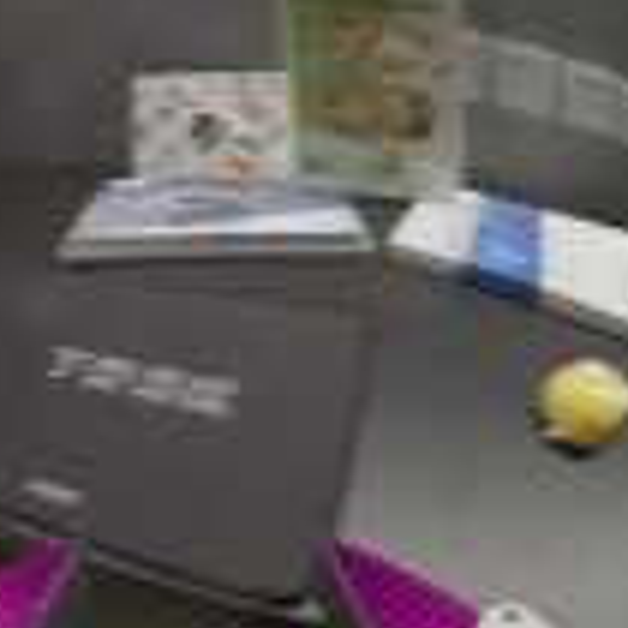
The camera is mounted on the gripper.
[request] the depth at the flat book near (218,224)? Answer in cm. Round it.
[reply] 49 centimeters
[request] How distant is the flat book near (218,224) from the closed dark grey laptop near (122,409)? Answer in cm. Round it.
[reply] 24 centimeters
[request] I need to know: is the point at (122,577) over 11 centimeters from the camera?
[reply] Yep
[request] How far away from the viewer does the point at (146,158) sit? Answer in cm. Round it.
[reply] 61 centimeters
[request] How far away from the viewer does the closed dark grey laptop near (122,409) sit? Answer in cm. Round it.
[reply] 29 centimeters
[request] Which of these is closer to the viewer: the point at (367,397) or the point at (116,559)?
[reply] The point at (116,559)
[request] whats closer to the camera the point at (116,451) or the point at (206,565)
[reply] The point at (206,565)
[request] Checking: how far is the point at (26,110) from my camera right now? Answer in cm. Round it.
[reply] 67 centimeters
